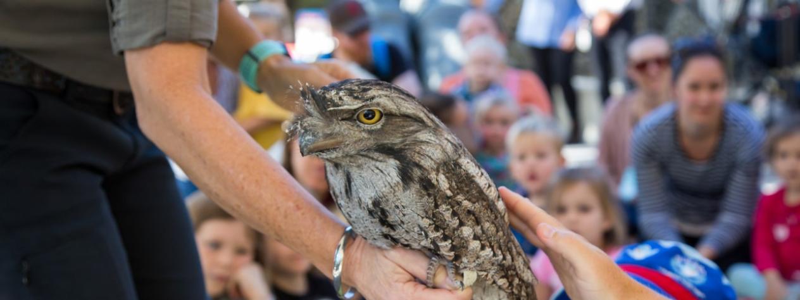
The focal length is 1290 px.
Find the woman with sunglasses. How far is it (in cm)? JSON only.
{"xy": [699, 161], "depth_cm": 315.0}
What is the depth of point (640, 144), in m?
3.205
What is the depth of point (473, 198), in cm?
164.5
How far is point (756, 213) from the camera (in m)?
3.111
